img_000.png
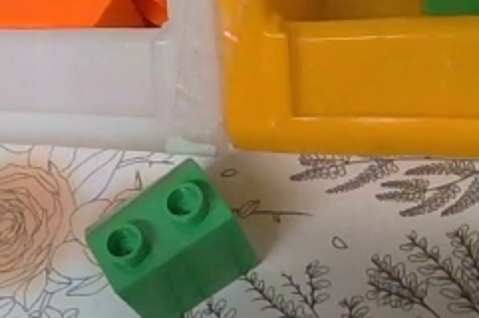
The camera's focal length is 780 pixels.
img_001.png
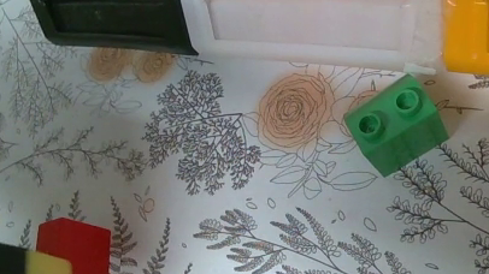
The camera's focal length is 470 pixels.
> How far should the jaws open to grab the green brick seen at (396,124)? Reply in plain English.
Looks like 3.1 centimetres.
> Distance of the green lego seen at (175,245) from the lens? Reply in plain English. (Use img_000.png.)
Estimated at 17.2 centimetres.
